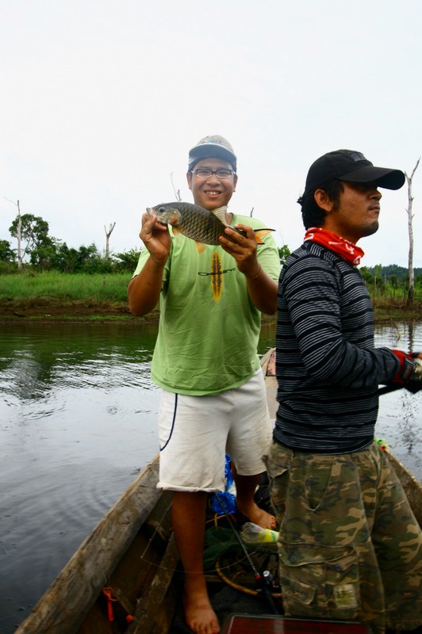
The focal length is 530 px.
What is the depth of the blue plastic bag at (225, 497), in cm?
342.4
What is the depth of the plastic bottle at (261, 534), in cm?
293.9
